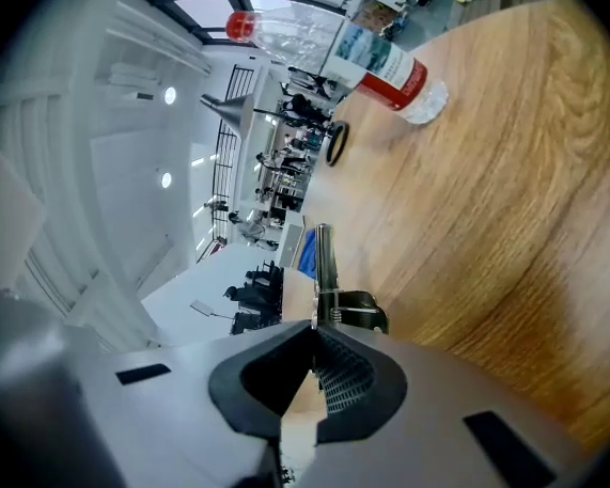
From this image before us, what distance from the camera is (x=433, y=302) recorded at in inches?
4.05

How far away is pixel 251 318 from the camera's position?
278.4 centimetres

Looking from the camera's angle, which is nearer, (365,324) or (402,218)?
(365,324)

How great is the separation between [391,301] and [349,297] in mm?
67

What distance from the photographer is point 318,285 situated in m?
0.116

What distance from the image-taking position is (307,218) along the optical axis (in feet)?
2.195

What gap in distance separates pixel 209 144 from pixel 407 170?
6.272 metres

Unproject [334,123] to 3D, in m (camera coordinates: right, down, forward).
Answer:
(0.098, -0.421, 0.478)

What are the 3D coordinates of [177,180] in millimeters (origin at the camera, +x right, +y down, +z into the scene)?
(-3715, -1813, 3897)

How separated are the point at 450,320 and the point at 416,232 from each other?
0.282 ft

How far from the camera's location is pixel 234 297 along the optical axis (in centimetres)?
240.5

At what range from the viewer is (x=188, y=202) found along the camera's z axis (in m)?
4.485

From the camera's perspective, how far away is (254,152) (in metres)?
4.938

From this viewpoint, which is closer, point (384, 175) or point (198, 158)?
point (384, 175)

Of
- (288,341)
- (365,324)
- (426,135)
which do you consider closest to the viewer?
(288,341)

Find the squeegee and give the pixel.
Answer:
(325, 262)

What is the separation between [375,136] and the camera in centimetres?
24.2

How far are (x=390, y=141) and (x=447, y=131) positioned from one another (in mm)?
103
